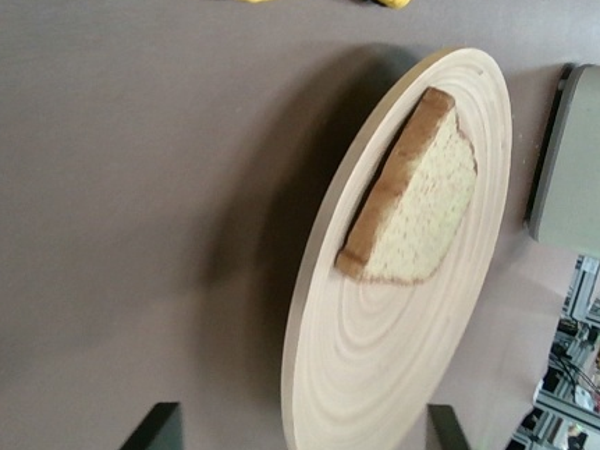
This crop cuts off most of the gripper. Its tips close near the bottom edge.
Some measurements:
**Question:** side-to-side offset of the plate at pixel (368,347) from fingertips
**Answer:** Roughly 33 millimeters right.

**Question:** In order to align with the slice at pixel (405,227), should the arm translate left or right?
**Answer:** Right, I think.

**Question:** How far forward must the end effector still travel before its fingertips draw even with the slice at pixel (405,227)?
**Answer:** Approx. 164 millimeters.

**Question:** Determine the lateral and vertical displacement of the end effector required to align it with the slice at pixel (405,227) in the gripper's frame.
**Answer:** Shift 51 millimeters right and 56 millimeters up.

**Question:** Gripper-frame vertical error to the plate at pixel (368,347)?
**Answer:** Move the gripper 35 millimeters down.

